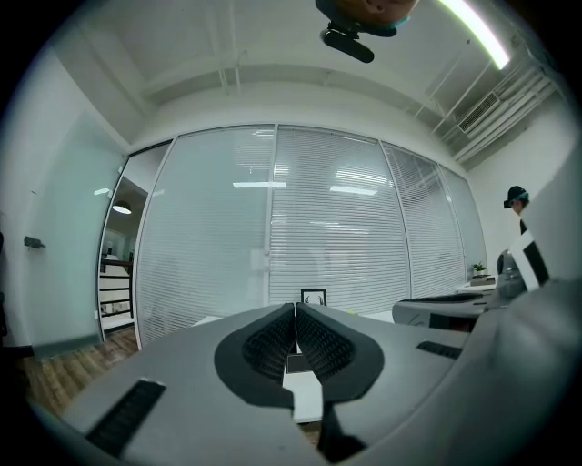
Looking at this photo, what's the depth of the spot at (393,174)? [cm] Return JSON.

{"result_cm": 108.4}

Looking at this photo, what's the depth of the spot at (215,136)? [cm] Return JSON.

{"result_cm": 108.6}

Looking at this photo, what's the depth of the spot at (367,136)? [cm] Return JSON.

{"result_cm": 117.7}

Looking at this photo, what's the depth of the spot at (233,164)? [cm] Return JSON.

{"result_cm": 100.2}

